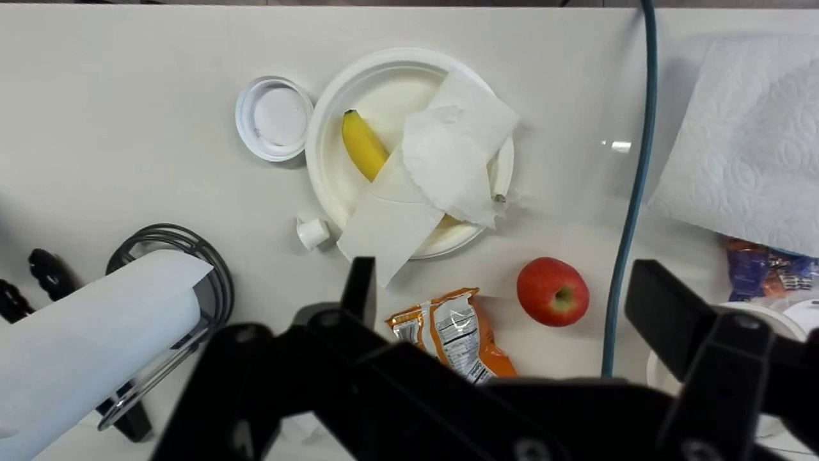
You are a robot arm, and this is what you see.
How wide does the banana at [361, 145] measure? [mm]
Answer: 36 mm
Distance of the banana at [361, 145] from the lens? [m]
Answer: 0.497 m
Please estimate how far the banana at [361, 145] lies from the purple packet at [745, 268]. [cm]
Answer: 41.4 cm
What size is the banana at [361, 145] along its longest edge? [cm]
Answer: 6.8 cm
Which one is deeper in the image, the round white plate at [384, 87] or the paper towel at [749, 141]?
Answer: the round white plate
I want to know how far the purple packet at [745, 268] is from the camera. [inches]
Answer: 18.9 in
